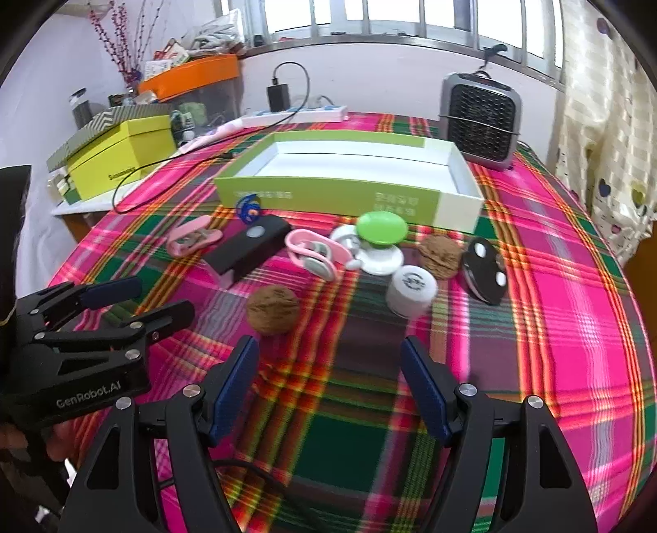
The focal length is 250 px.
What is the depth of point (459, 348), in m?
0.124
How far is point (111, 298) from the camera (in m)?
0.142
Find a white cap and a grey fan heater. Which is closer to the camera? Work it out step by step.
White cap: pixel (414, 287), depth ≈ 13.2 cm
Grey fan heater: pixel (480, 110), depth ≈ 22.8 cm
Compare the depths: 13.2 < 22.8
Closer: white cap
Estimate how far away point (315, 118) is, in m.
0.448
